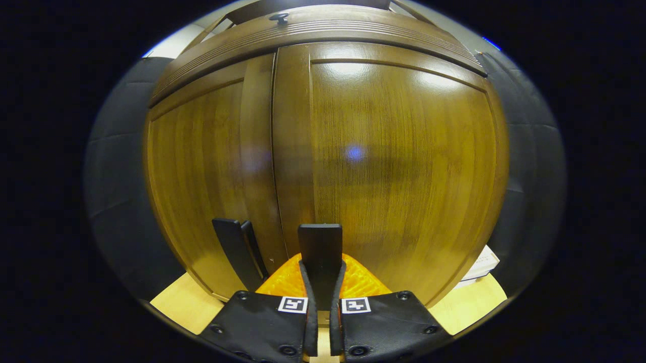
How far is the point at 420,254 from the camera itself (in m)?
0.136

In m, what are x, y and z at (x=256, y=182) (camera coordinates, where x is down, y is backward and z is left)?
(0.001, -0.126, 0.055)

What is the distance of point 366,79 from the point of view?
102 mm

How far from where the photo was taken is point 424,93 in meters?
0.099

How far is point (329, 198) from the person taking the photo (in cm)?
12.7

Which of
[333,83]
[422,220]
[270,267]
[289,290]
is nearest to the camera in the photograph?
[289,290]

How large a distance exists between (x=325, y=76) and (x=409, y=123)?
7.9 cm

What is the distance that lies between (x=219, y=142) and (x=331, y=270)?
15.4 cm

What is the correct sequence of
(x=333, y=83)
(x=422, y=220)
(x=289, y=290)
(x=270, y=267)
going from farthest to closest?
(x=270, y=267)
(x=422, y=220)
(x=333, y=83)
(x=289, y=290)

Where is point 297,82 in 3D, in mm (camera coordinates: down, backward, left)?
(-89, -105, 20)

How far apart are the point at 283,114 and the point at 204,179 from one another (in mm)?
109

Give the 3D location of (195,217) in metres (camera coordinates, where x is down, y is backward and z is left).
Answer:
(0.049, -0.148, 0.157)

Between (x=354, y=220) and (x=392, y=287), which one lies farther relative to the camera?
(x=392, y=287)

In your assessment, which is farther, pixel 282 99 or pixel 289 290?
pixel 282 99

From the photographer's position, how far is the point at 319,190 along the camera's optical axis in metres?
0.125

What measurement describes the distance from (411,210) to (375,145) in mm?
70

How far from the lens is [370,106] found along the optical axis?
10.7cm

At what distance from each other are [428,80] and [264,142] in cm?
15.9

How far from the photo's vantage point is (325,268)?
10.5 centimetres

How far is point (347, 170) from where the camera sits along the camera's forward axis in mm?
120

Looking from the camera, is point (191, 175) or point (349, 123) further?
point (191, 175)

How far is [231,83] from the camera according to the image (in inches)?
4.25

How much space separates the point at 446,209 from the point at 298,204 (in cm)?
14.0
